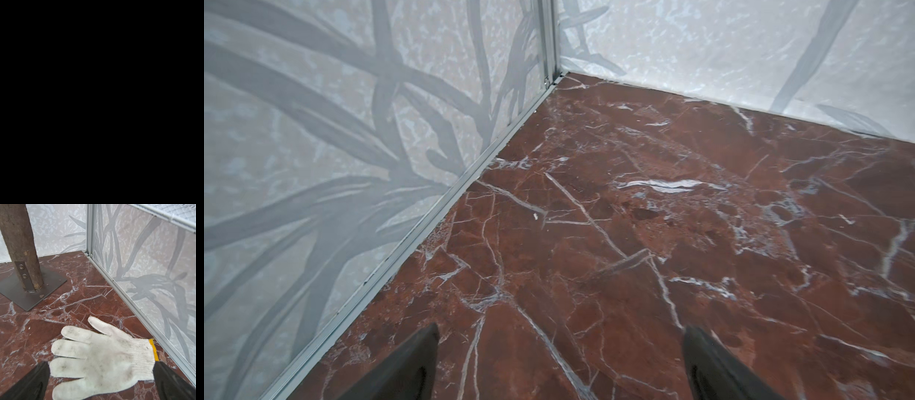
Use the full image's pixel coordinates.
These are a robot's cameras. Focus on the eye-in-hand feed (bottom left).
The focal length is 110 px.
> Compare pixel x=140, y=251 with the side wall at x=185, y=289: which one is closer to the camera?
The side wall at x=185, y=289.
> how far away is pixel x=151, y=278 from the camera in this shot
No need to be exact.
About 31 centimetres.
> Which has the larger distance to the camera, the white work glove at x=100, y=353 or pixel x=100, y=261?
Pixel x=100, y=261.
> Check: pixel x=14, y=277 nearer than 55 centimetres to camera? Write 1 for yes and 0 for no.
1
> I want the depth gap: how far behind pixel x=100, y=329 is pixel x=45, y=215? No need to be exact.
About 14 centimetres.
> Find the distance between pixel x=22, y=390 and the camera. No need to be exact.
About 7 centimetres.
